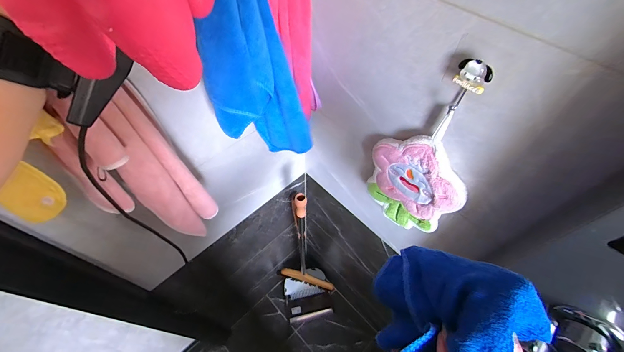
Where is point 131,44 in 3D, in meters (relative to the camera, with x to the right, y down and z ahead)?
(-0.058, -0.042, 0.090)

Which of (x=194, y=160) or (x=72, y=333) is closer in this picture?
(x=194, y=160)

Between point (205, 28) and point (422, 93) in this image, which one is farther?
point (422, 93)

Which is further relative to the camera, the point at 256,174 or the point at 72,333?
the point at 72,333

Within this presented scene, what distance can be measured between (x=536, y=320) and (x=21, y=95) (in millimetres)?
395

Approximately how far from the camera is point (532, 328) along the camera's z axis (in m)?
0.198

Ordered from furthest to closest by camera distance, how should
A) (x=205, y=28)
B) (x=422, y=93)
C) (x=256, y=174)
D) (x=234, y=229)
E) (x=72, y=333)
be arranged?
(x=72, y=333)
(x=234, y=229)
(x=256, y=174)
(x=422, y=93)
(x=205, y=28)

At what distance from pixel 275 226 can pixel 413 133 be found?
69.1cm

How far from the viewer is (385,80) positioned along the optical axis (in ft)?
1.520

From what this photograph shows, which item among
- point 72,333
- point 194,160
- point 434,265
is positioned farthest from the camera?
point 72,333

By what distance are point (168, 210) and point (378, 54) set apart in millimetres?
410

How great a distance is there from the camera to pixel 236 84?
1.205 feet

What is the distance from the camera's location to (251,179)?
719 millimetres

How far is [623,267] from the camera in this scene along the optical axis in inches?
15.04

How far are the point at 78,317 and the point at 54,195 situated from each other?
172.2 cm

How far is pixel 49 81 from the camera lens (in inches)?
7.84

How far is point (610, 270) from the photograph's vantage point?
40.7 cm

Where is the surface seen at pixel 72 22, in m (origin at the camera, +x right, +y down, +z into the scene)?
(-0.077, -0.049, 0.091)

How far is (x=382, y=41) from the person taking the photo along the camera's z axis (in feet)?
1.400

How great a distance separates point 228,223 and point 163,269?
195 millimetres

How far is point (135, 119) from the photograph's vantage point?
13.26 inches

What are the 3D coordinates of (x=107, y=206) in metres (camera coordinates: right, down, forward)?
(-0.263, 0.039, 0.359)

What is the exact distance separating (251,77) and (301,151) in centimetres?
17.4
